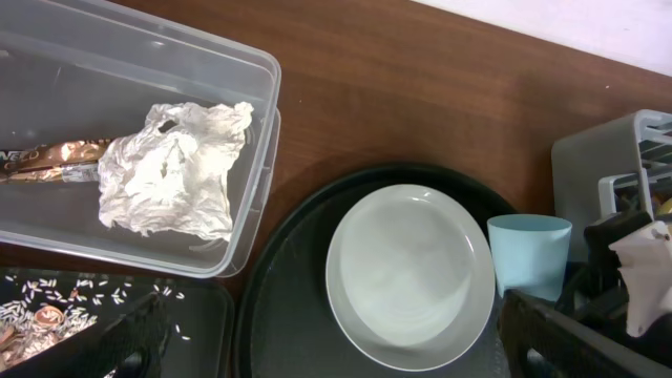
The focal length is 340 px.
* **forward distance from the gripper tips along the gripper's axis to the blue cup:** 7.9 inches
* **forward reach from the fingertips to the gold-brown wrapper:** 8.1 inches
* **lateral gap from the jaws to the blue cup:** 7.2 inches to the right
